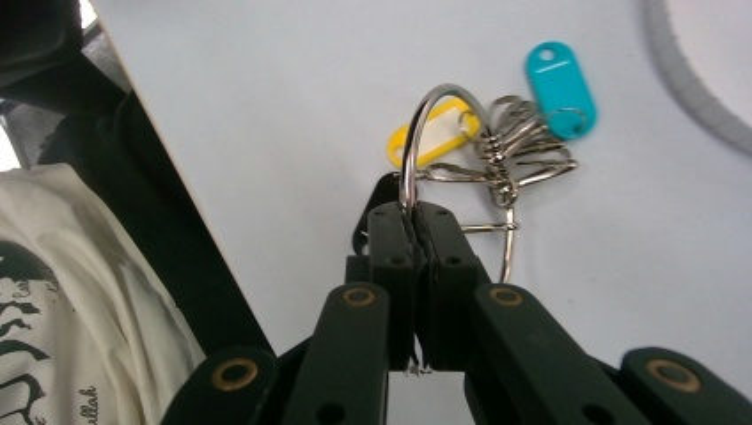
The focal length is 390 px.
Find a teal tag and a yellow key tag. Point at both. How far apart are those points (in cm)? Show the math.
Teal tag: pixel (554, 75), depth: about 17.7 cm
Yellow key tag: pixel (442, 137), depth: about 19.2 cm
Offset across the image: about 5.6 cm
Depth offset = 19.2 - 17.7 = 1.5 cm
Total distance = sqrt(offset across the image^2 + depth offset^2) = sqrt(5.6^2 + 1.5^2) = 5.8 cm
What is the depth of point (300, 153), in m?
0.211
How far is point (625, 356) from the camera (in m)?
0.058
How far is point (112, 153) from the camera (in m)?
0.340
